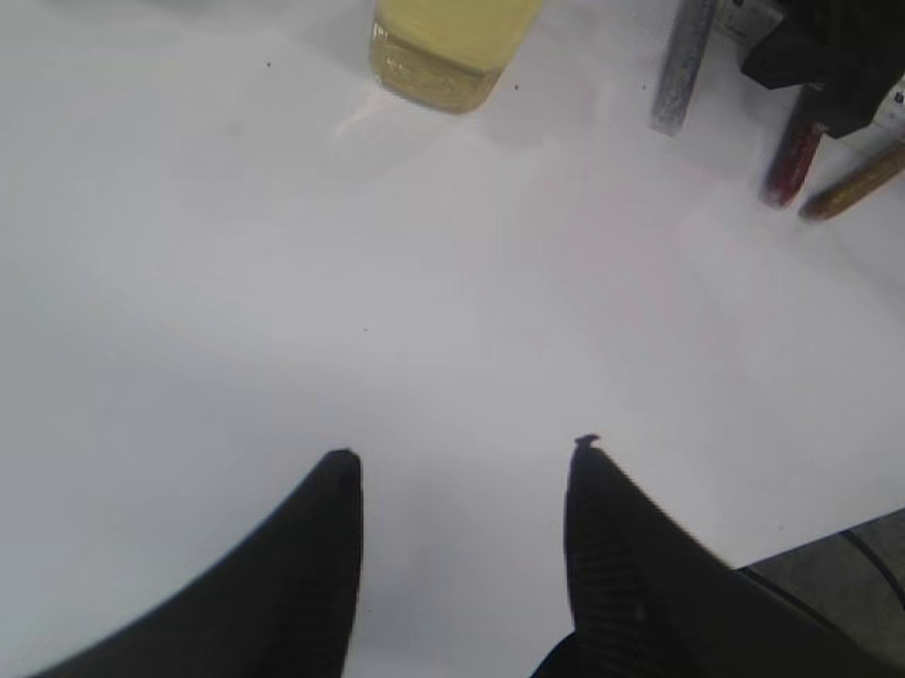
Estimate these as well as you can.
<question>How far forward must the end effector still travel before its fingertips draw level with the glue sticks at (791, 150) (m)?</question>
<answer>0.262</answer>
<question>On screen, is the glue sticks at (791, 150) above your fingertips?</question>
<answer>yes</answer>
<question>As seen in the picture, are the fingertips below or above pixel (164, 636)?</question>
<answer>above</answer>
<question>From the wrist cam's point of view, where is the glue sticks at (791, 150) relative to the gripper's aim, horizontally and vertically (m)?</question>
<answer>right 0.167, then up 0.024</answer>
